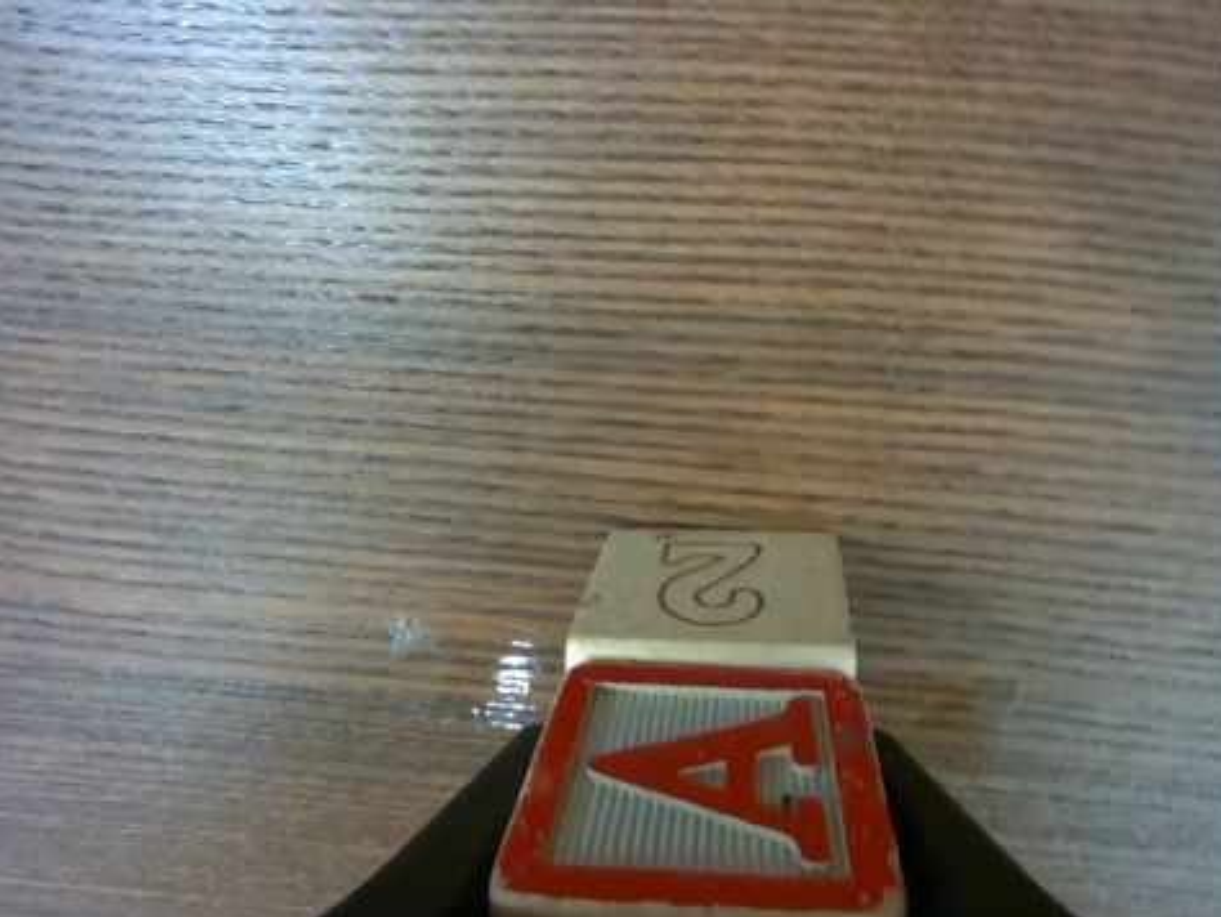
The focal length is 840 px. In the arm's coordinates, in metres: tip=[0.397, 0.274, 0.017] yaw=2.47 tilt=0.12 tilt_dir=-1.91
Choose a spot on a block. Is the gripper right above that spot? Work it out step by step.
Block: at (699, 820)
Spot straight below the gripper: (718, 649)
Gap right in the picture ≈ 0.000 m
Gap up in the picture ≈ 0.013 m (measured parallel to the ground, though from here the point appears below the landing spot)
Picture right, in the arm's axes = (cos(yaw), sin(yaw)) = (cos(2.47), sin(2.47)) = (-0.783, 0.622)
Picture up, in the arm's axes = (-sin(yaw), cos(yaw)) = (-0.622, -0.783)
Move = gap right * picture right + gap up * picture up = 0.000 * (-0.783, 0.622) + 0.013 * (-0.622, -0.783) = (-0.008, -0.010) m
Goal = tip + move = (0.397, 0.274) + (-0.008, -0.010) = (0.389, 0.264) m
Length of the move = sqrt((-0.008)^2 + (-0.010)^2) = 0.013 m
Lined up (within 0.02 m)? 0.013 < 0.02, so yes
